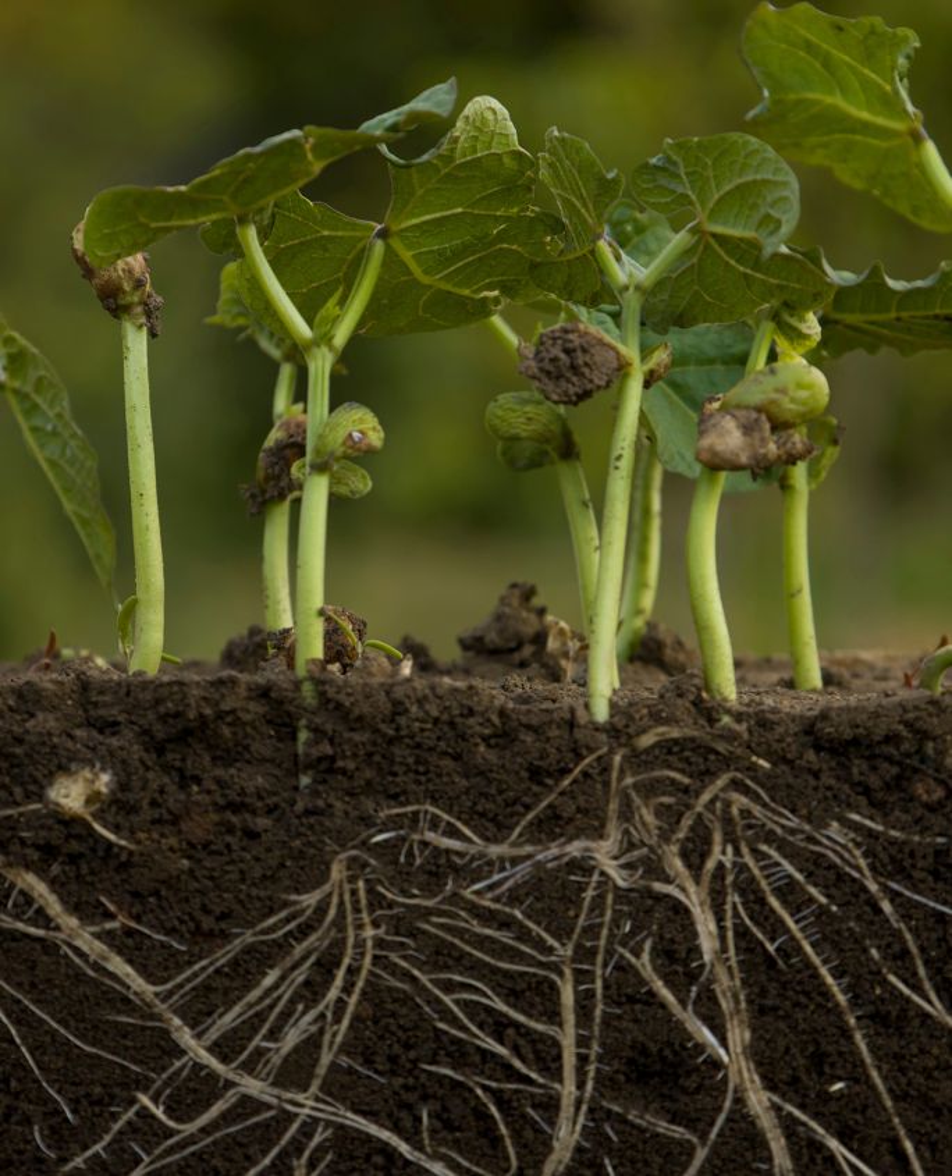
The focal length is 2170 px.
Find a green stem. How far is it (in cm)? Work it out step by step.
Location: (319, 476)
Endpoints: (298, 677), (377, 230)
Size in pixels = sqrt((377 - 298)^2 + (677 - 230)^2) = 454 px
True size ≈ 6.6 cm
Distance from the camera = focal length * true size / size in pixels = 2170 * 6.6 / 454 = 31.5 cm
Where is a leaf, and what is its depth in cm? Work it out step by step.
Location: (241, 180)
Endpoints: (85, 241), (455, 93)
Size in pixels = sqrt((455 - 85)^2 + (241 - 93)^2) = 399 px
True size ≈ 5.6 cm
Distance from the camera = focal length * true size / size in pixels = 2170 * 5.6 / 399 = 30.5 cm
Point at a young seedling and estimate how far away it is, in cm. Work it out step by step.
Location: (144, 494)
Endpoints: (81, 223), (156, 670)
Size in pixels = sqrt((156 - 81)^2 + (670 - 223)^2) = 453 px
True size ≈ 7.0 cm
Distance from the camera = focal length * true size / size in pixels = 2170 * 7.0 / 453 = 33.5 cm
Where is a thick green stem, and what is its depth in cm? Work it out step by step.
Location: (614, 519)
Endpoints: (597, 720), (635, 294)
Size in pixels = sqrt((635 - 597)^2 + (720 - 294)^2) = 428 px
True size ≈ 6.2 cm
Distance from the camera = focal length * true size / size in pixels = 2170 * 6.2 / 428 = 31.4 cm
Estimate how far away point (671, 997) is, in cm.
30.4
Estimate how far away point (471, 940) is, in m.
0.304
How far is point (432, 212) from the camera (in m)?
0.332
